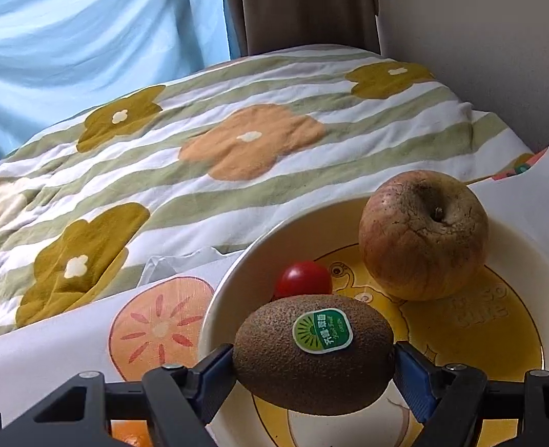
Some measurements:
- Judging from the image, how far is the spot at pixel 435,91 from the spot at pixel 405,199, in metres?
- Roughly 0.680 metres
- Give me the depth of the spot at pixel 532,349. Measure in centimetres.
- Roughly 16.3 centimetres
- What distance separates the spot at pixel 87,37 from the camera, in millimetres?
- Roughly 1177 millimetres
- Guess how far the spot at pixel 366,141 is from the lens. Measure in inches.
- Roughly 26.9 inches
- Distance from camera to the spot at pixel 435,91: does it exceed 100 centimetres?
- No
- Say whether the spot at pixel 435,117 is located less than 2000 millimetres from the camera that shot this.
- Yes
